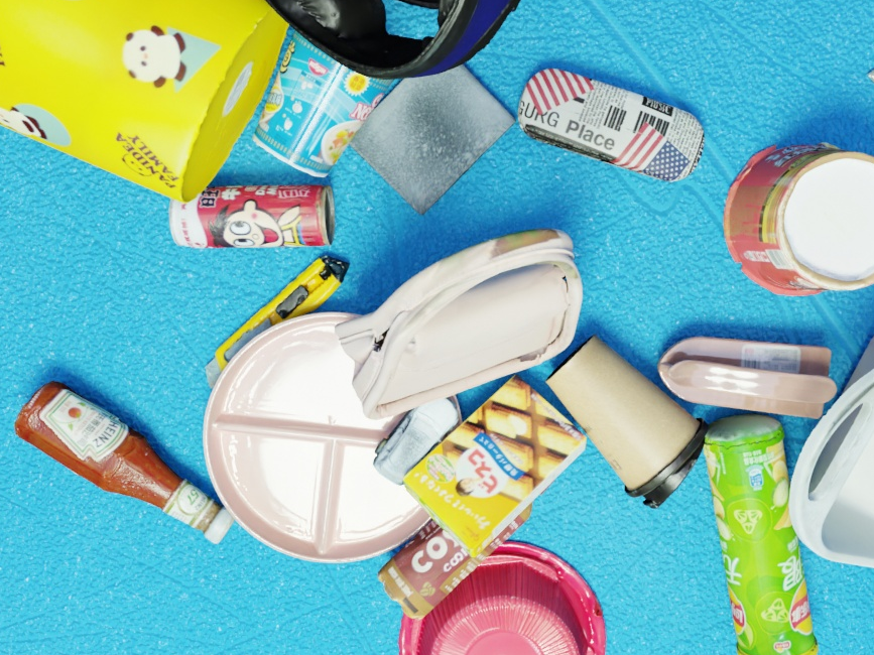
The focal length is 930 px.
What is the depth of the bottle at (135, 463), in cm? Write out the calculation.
Edge pixels: (27, 401), (228, 528)
Real size across the view ≈ 21.2 cm
Size in pixels = √((228 - 27)² + (528 - 401)²) = 238 px
Depth = focal length × real size / size in pixels = 930 × 21.2 / 238 = 82.8 cm
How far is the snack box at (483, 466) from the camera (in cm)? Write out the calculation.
Edge pixels: (434, 520), (551, 404)
Real size across the view ≈ 14.2 cm
Size in pixels = √((551 - 434)² + (520 - 404)²) = 165 px
Depth = focal length × real size / size in pixels = 930 × 14.2 / 165 = 80.0 cm
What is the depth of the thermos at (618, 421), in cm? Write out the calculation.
Edge pixels: (555, 370), (686, 475)
Real size across the view ≈ 14.6 cm
Size in pixels = √((686 - 555)² + (475 - 370)²) = 168 px
Depth = focal length × real size / size in pixels = 930 × 14.6 / 168 = 80.8 cm
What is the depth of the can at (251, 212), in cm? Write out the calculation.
Edge pixels: (169, 217), (334, 214)
Real size across the view ≈ 14.3 cm
Size in pixels = √((334 - 169)² + (217 - 214)²) = 165 px
Depth = focal length × real size / size in pixels = 930 × 14.3 / 165 = 80.6 cm
